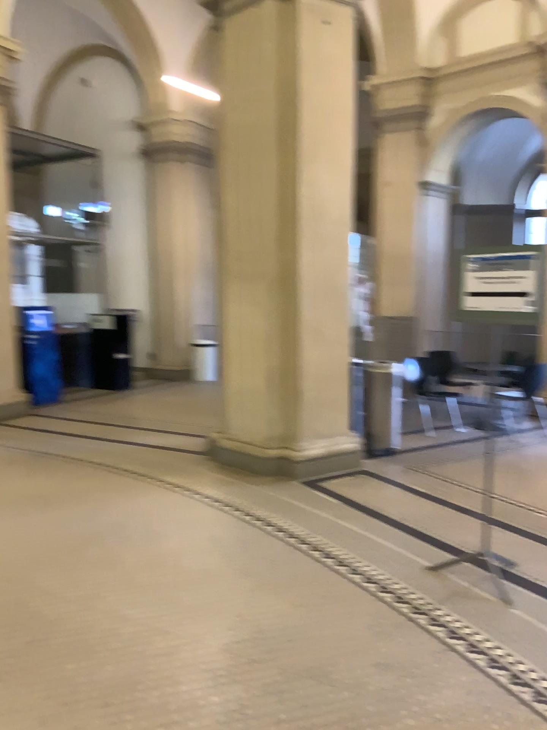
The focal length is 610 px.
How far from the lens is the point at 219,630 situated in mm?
2844

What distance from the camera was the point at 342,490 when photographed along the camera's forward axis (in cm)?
484

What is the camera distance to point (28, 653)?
8.76ft

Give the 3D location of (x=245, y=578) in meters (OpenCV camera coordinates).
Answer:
(-0.15, 1.21, 3.34)

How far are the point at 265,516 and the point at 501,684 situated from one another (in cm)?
209

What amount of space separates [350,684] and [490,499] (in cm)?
251

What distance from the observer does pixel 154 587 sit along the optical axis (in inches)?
128

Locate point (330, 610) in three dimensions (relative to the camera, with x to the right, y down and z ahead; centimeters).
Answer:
(29, 125, 302)

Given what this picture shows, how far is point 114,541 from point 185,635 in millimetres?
1207

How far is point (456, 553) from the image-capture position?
368cm

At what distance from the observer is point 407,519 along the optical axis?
4.22 meters

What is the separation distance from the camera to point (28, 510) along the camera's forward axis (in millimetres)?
4367

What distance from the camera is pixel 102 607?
3.04 m

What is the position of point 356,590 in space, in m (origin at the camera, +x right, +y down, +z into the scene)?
(0.44, 1.23, 3.22)

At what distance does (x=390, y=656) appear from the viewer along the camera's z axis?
265cm
